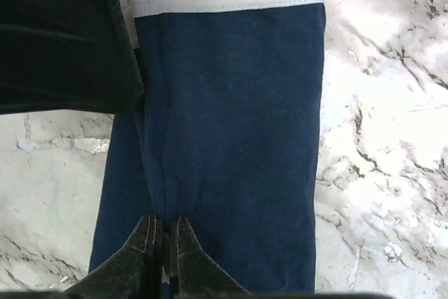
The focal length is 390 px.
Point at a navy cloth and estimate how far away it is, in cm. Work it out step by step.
Pixel: (217, 150)
Endpoints: (110, 141), (317, 149)
Apparent size = sqrt((317 - 110)**2 + (149 - 141)**2) = 207 px
Actual size ~ 8.2 cm
Depth = focal length * actual size / apparent size = 390 * 8.2 / 207 = 15.4 cm
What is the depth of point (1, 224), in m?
0.190
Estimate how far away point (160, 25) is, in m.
0.139
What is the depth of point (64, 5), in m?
0.099
